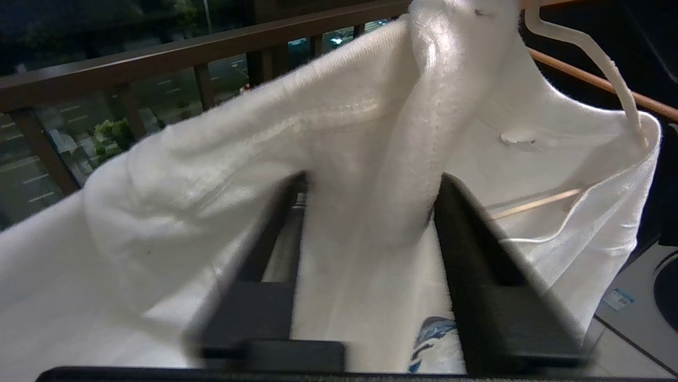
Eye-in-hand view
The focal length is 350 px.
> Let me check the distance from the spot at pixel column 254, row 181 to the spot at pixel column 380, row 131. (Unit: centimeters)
4.9
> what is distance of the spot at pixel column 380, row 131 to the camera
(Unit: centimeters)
12.4
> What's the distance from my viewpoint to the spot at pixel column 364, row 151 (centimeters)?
12.6
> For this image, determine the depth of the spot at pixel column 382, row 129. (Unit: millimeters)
124
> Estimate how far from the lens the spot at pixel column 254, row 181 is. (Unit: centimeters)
12.6
